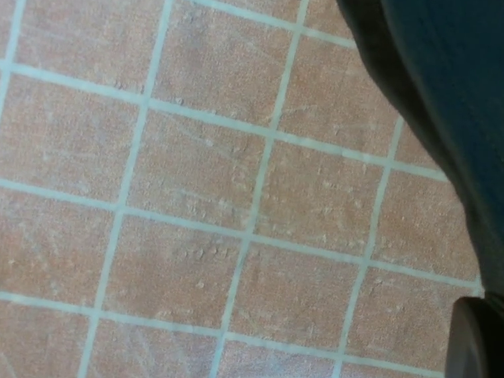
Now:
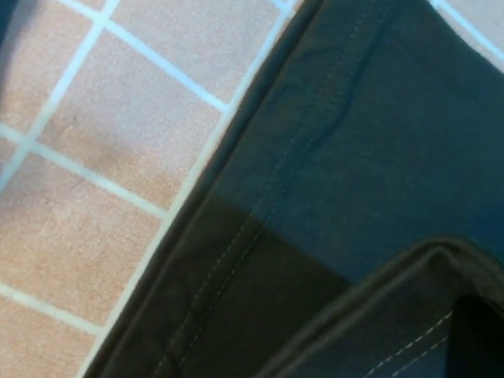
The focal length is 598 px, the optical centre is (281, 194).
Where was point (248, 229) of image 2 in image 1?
out of view
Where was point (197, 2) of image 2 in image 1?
out of view
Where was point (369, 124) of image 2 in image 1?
out of view
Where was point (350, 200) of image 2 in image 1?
out of view
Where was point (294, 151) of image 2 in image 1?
out of view
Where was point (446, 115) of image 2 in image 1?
out of view
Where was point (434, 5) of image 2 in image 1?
out of view
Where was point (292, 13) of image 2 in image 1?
out of view
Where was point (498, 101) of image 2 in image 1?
out of view
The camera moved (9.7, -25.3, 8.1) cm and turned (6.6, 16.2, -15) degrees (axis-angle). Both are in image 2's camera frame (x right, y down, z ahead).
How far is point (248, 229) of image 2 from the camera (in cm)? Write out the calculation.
Match in image 1: out of view, so can't triangulate
Depth ≈ 19.2 cm
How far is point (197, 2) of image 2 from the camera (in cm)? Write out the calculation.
Match in image 1: out of view, so can't triangulate
Depth ≈ 17.9 cm
